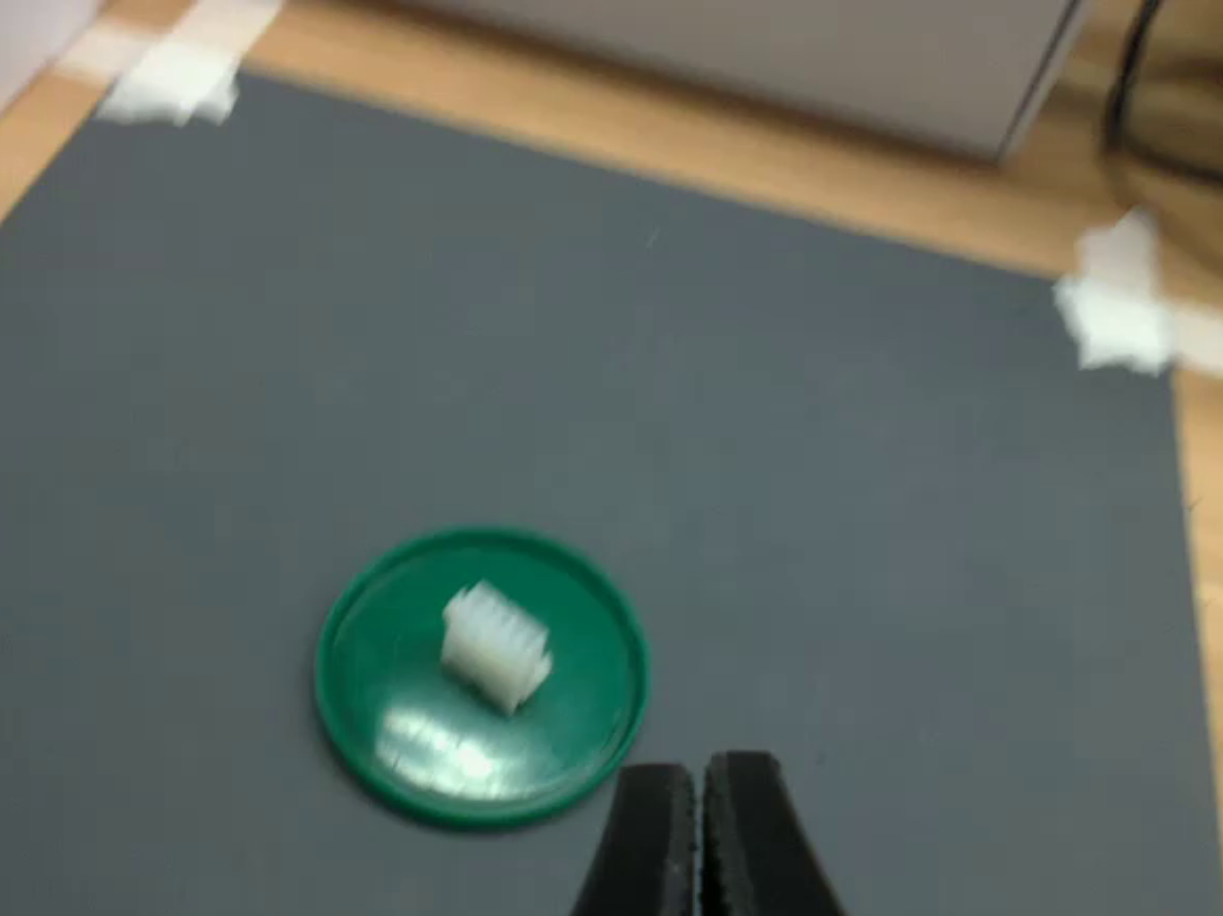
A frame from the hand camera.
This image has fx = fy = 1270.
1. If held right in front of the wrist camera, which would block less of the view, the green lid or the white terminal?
the white terminal
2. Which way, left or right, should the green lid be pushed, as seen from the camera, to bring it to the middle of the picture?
right
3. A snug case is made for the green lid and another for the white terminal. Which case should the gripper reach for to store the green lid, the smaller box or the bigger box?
the bigger box
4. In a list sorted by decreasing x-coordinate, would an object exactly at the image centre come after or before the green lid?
before
